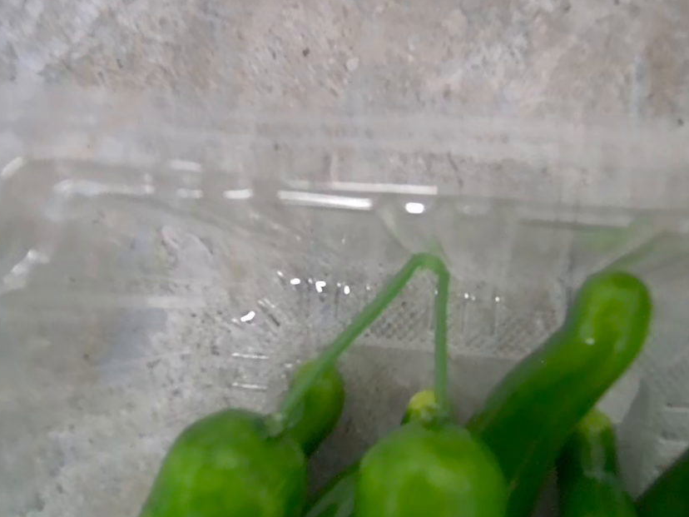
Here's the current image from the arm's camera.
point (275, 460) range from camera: 3.5 inches
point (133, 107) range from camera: 5.2 inches
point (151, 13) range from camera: 5.2 inches
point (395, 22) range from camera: 4.6 inches
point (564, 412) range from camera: 3.3 inches
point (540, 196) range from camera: 4.2 inches
